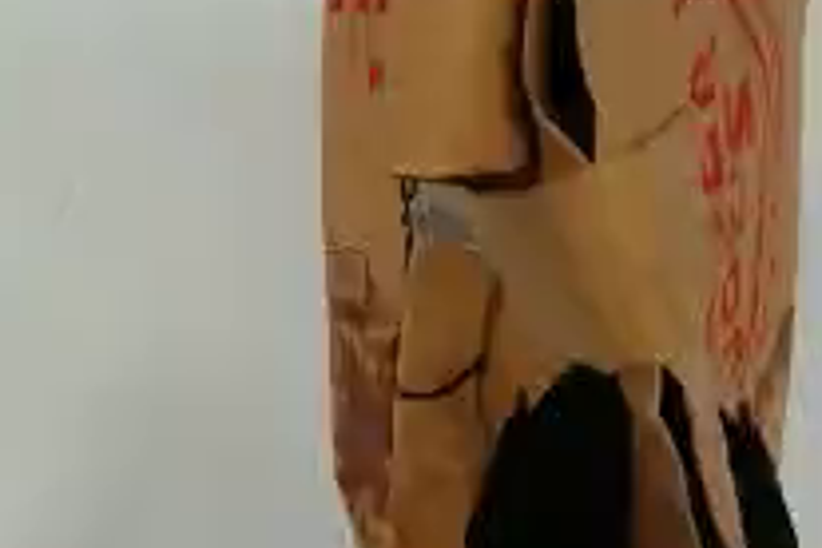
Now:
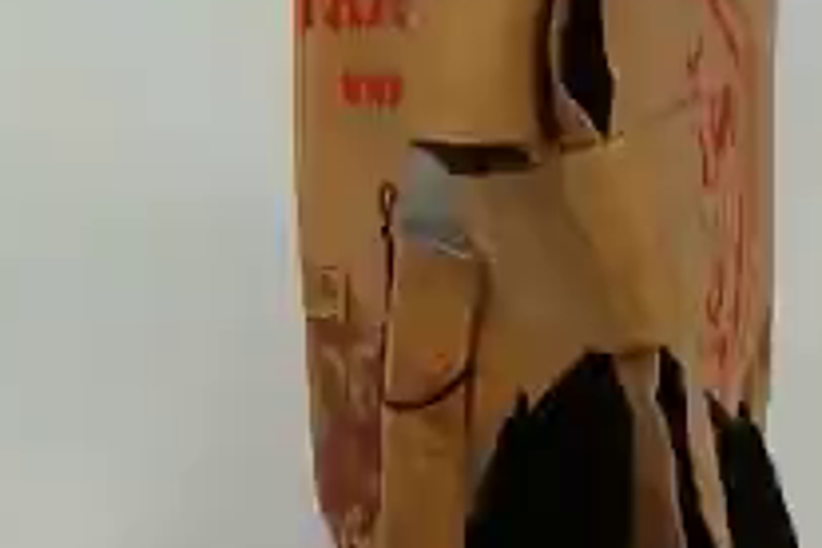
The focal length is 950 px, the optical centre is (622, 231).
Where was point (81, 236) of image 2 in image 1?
out of view
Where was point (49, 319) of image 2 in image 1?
out of view
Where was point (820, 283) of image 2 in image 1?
out of view
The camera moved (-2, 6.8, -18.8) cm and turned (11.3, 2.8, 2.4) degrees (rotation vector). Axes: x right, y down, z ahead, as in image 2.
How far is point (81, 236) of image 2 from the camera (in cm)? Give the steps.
Match in image 1: out of view, so can't triangulate
Depth by eye: about 77.6 cm
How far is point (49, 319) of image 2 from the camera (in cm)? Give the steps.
Match in image 1: out of view, so can't triangulate
Depth by eye: about 76.3 cm
